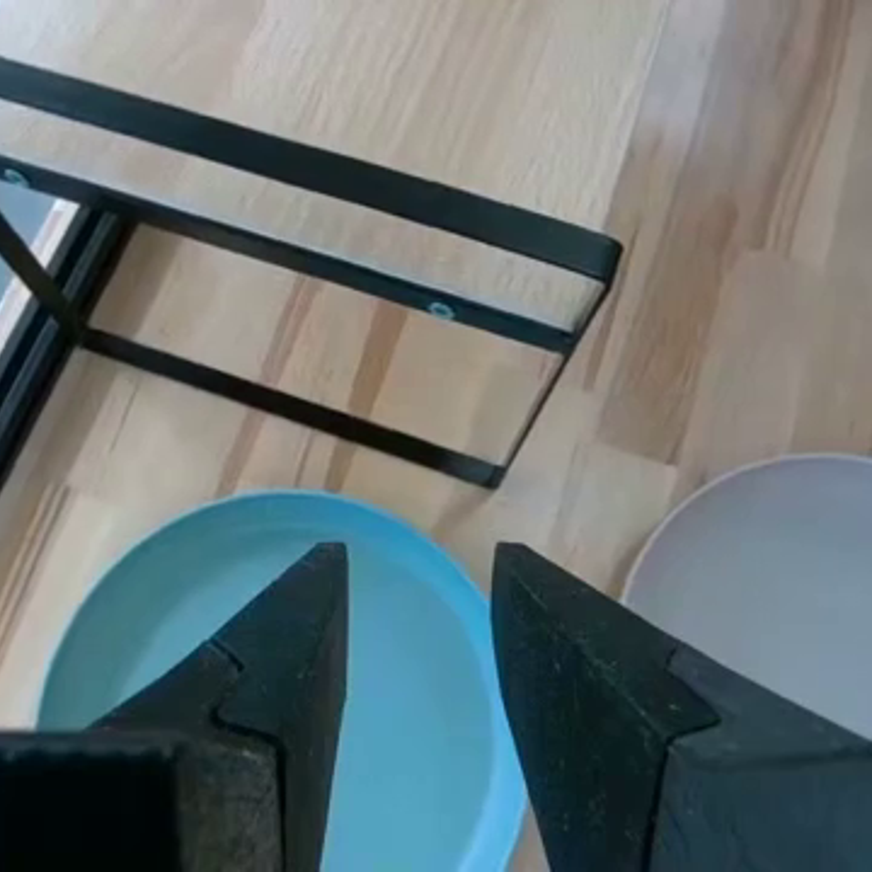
(1) In the image, to point at the light blue plate at <427, 783>, up or down for the end effector? Answer in a sentence.
Solution: To line up on the light blue plate at <427, 783>, the camera view shows the gripper should go down.
(2) Does the end effector need a leftward or rightward shift to align with the pale white plate at <829, 570>? Answer in a sentence.
Solution: The pale white plate at <829, 570> lies to the gripper's right.
(3) Please tell me the depth of the pale white plate at <829, 570> as seen from the camera. Report lengths in inches. Answer in a sentence.
Solution: The camera is separated from the pale white plate at <829, 570> by 12.8 in.
(4) If the gripper moves 10 in in the direction it points, is it still short of the light blue plate at <427, 783>, or not? Reply YES or NO.
Solution: NO.
